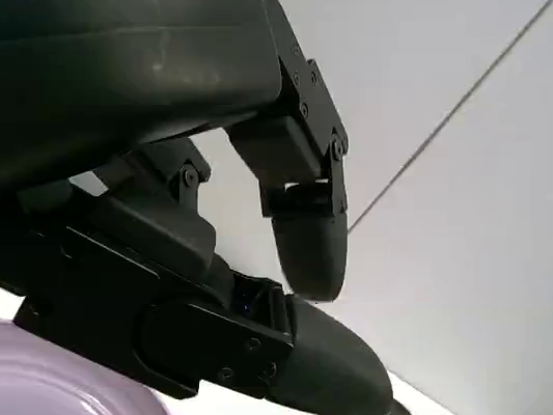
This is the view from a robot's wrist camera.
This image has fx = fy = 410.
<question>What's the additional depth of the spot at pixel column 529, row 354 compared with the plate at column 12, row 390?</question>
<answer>211 millimetres.</answer>
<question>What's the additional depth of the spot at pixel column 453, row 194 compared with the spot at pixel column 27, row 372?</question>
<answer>144 millimetres.</answer>
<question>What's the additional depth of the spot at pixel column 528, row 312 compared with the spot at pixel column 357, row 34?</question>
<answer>77 millimetres.</answer>
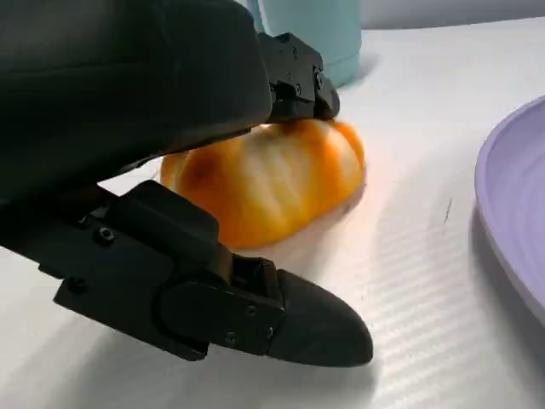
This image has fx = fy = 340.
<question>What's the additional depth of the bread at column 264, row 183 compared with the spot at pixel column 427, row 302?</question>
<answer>22 millimetres.</answer>
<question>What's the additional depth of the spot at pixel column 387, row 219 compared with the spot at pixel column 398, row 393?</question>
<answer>52 millimetres.</answer>
